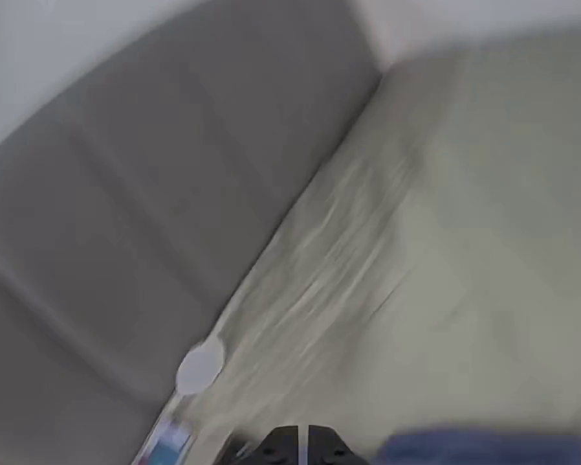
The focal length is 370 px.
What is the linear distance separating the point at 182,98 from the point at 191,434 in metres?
0.364

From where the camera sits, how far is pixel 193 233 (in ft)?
1.315

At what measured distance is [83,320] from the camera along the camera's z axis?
29.9cm

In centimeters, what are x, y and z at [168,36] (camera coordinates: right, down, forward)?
(-14.3, -23.2, 38.3)

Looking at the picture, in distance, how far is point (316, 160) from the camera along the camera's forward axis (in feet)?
1.891

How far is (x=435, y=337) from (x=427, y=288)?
5.7cm

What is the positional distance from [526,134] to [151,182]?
47.7 cm

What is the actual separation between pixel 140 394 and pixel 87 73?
1.081 feet

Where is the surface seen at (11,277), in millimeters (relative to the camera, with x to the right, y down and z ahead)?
(-237, 31, 253)

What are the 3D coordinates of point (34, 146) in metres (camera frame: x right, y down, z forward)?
(-0.228, -0.082, 0.275)

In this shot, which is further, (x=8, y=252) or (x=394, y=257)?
(x=394, y=257)

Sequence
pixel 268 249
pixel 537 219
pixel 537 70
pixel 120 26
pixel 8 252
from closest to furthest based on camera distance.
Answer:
pixel 8 252 < pixel 537 219 < pixel 268 249 < pixel 537 70 < pixel 120 26

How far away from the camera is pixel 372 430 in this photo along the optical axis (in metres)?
0.246

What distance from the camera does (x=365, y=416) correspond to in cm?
25.9

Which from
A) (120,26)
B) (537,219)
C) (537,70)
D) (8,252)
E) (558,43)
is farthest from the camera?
(120,26)

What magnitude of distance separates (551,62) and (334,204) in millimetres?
541

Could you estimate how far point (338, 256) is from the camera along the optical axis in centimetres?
43.4

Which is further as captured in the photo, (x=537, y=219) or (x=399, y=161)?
(x=399, y=161)

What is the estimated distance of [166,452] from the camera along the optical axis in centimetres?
31.7

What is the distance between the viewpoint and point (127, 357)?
329 mm

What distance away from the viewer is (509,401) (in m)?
0.209

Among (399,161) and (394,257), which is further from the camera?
(399,161)

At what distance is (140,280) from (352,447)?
25.2 cm
